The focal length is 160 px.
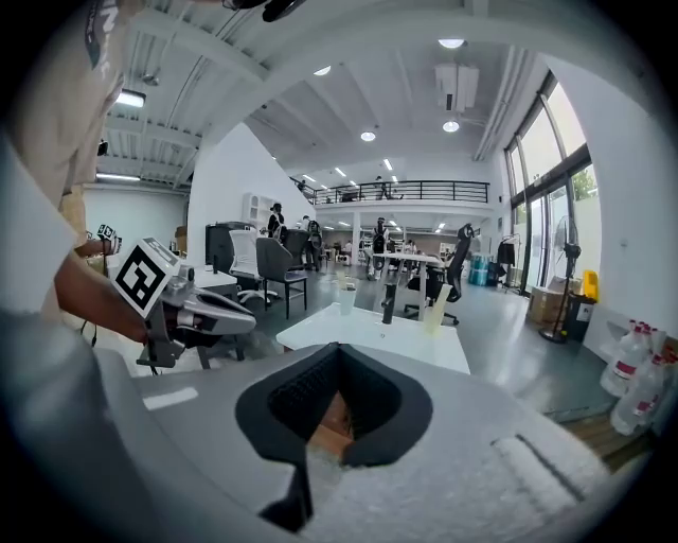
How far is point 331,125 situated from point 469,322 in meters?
7.350

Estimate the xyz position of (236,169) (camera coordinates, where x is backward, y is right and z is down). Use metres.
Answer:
(-2.818, -2.171, -2.151)

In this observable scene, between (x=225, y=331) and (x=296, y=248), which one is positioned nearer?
(x=225, y=331)

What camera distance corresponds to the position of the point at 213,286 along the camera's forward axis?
1.003 meters

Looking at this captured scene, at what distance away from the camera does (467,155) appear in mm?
4294

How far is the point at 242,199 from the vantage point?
3.136 meters

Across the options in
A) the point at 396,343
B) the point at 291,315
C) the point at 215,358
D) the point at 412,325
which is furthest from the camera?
the point at 291,315

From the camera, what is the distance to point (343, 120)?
15.370ft

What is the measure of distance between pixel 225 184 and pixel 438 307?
12.644ft

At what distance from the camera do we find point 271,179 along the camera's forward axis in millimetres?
3788

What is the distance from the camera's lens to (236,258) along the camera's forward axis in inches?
69.71

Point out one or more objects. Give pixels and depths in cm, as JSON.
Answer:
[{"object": "sink", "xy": [392, 334], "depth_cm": 57.2}]

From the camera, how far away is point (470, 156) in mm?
4234

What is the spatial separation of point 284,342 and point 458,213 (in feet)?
21.267

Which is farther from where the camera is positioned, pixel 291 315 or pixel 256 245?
pixel 291 315

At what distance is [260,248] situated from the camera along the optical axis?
4.775 feet

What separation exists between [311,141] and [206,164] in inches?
230.59

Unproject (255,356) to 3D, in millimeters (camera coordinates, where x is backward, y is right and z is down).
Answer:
(-1313, -768, 835)
